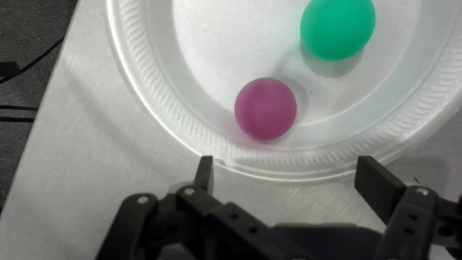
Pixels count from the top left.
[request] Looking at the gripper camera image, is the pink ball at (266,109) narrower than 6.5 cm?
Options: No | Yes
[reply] Yes
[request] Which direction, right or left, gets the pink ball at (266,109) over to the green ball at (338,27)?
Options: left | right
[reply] right
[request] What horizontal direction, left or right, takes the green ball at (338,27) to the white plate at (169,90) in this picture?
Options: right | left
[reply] left
